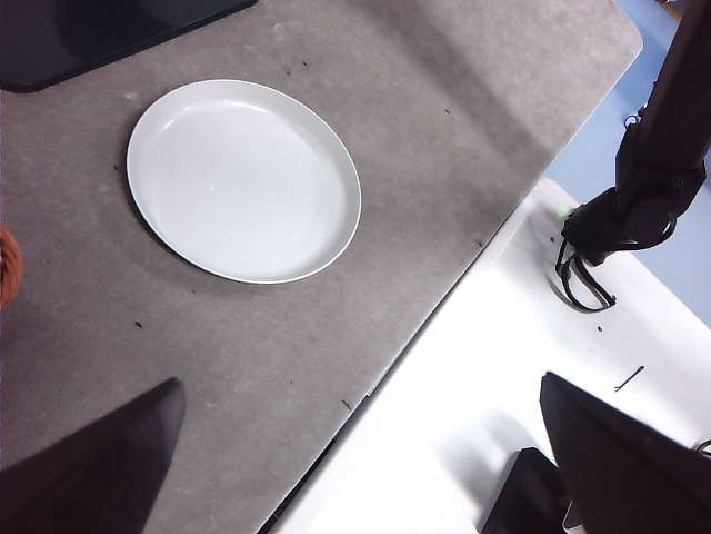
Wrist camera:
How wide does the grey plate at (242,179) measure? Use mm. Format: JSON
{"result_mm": 187}
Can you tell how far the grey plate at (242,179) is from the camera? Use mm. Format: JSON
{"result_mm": 417}
